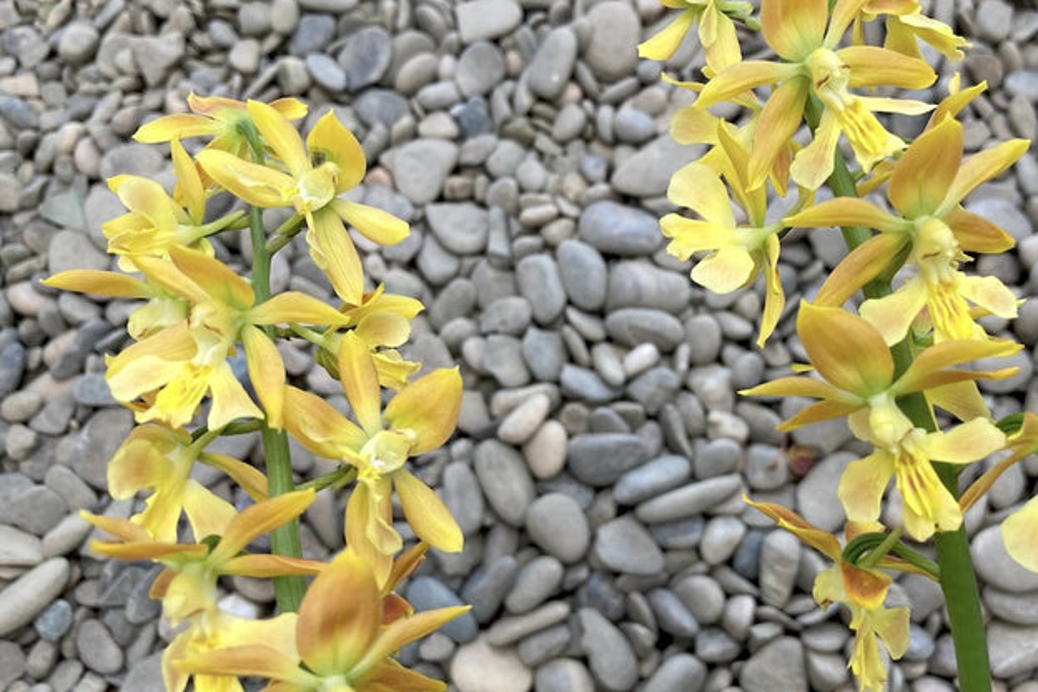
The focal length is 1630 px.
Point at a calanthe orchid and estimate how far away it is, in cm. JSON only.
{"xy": [884, 416], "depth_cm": 29.7}
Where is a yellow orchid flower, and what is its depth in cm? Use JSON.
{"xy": [874, 368], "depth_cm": 29.7}
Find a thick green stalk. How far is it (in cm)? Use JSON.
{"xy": [276, 436], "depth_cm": 30.8}
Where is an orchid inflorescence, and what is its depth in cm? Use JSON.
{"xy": [887, 230], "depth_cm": 30.6}
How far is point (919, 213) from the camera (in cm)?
30.4
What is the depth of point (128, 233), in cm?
32.0
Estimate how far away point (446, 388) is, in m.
0.306
